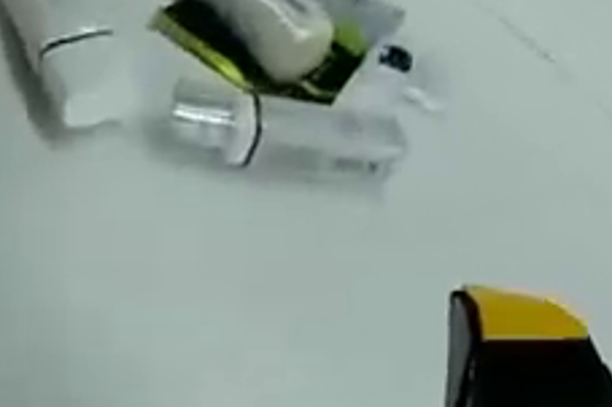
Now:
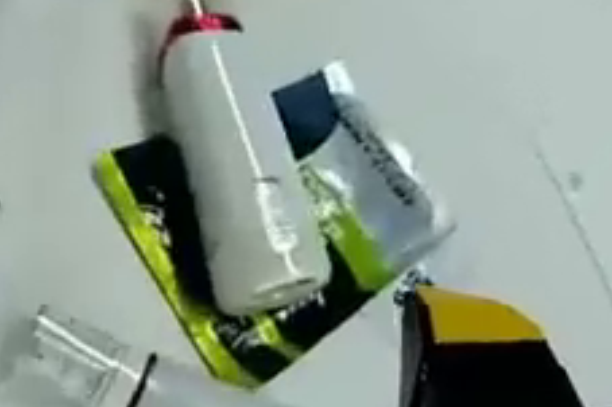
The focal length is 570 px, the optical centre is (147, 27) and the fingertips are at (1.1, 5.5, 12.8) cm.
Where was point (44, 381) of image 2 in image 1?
[191, 141]
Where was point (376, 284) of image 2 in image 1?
[362, 51]
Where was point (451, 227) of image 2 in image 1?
[401, 17]
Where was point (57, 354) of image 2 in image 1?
[195, 121]
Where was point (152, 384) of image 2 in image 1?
[264, 123]
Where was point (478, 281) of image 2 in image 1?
[446, 69]
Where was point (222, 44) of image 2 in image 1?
out of view
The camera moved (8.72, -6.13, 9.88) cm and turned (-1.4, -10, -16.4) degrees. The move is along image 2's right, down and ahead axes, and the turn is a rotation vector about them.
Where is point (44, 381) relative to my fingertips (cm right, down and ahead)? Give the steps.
In image 1: (191, 141)
Lens distortion: too large to triangulate
Estimated depth ≈ 17.1 cm
Right of the camera ≈ -3.6 cm
Down from the camera ≈ 12.5 cm
Offset = (right, down, depth) - fingertips = (-3.6, 12.5, 17.1) - (1.1, 5.5, 12.8) = (-4.7, 7.0, 4.3) cm
Between the fingers? no
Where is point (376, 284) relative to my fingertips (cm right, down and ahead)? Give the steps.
In image 1: (362, 51)
Lens distortion: too large to triangulate
Estimated depth ≈ 22.3 cm
Right of the camera ≈ 10.3 cm
Down from the camera ≈ 11.6 cm
Offset = (right, down, depth) - fingertips = (10.3, 11.6, 22.3) - (1.1, 5.5, 12.8) = (9.2, 6.1, 9.5) cm
Between the fingers? no
